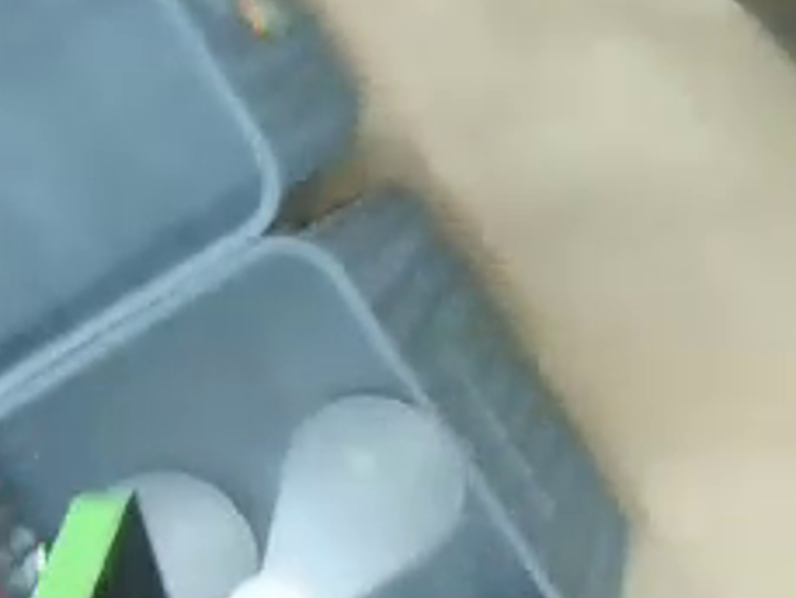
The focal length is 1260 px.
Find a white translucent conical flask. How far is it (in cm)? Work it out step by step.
Pixel: (377, 471)
Endpoints: (278, 485), (382, 588)
Apparent span = sqrt((382 - 278)**2 + (588 - 485)**2) = 146 px
Physical span ~ 6.1 cm
Depth = focal length * physical span / apparent span = 1260 * 6.1 / 146 = 52.6 cm
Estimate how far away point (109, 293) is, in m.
0.58
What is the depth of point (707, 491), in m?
0.53
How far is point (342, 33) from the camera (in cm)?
53.4
